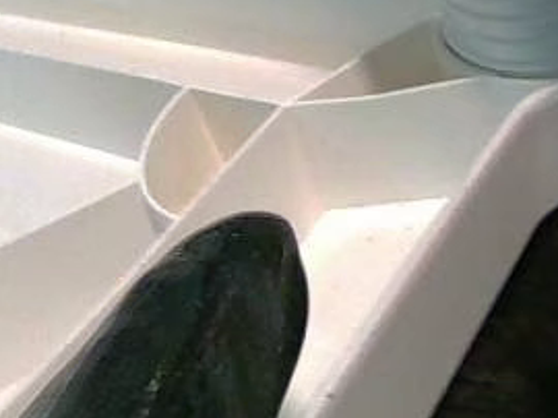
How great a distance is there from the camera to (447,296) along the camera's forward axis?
0.451 ft

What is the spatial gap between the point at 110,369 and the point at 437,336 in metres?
0.077

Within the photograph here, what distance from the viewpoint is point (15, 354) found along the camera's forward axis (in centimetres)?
17.3

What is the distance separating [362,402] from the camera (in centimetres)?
12.3

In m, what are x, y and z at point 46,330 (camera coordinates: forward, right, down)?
(0.174, -0.044, 0.023)

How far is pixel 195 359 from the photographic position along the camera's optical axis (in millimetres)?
72

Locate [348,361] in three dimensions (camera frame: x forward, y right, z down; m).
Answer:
(0.119, 0.010, 0.021)

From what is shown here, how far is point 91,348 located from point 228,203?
8.2 cm

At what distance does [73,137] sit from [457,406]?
13.1 centimetres

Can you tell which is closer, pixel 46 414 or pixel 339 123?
pixel 46 414

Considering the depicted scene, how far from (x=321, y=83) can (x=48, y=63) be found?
80 millimetres

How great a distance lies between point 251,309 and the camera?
0.084 metres

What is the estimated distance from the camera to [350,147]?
17.1 centimetres

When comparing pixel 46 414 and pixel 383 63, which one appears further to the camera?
pixel 383 63

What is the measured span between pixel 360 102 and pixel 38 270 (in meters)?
0.070

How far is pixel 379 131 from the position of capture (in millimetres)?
167

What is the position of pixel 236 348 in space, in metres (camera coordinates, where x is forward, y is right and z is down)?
(0.079, -0.004, 0.012)

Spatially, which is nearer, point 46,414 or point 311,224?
point 46,414

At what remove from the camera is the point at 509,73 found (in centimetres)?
15.8

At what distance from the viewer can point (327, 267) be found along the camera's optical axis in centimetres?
16.7

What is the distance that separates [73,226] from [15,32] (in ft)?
0.469
